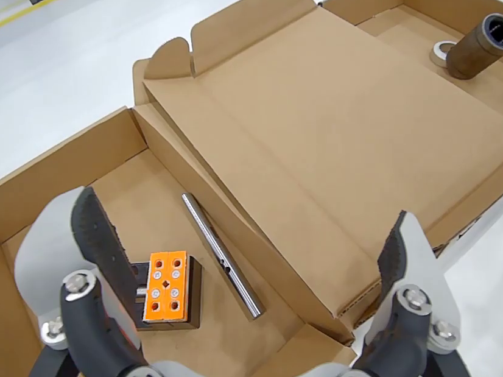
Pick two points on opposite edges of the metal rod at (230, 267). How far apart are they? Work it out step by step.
Real span ≈ 15.2 cm
Endpoints: (184, 193), (260, 316)
Span in the image = √((260 - 184)² + (316 - 193)²) = 145 px
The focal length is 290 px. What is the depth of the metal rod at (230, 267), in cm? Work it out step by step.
Distance = focal length · real span / span in the image = 290 · 15.2 / 145 = 30.4 cm
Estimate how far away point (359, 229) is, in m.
0.244
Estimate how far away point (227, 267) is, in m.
0.280
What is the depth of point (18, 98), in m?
1.555
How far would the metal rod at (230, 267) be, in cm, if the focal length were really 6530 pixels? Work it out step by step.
Distance = focal length · real span / span in the image = 6530 · 15.2 / 145 = 684.5 cm
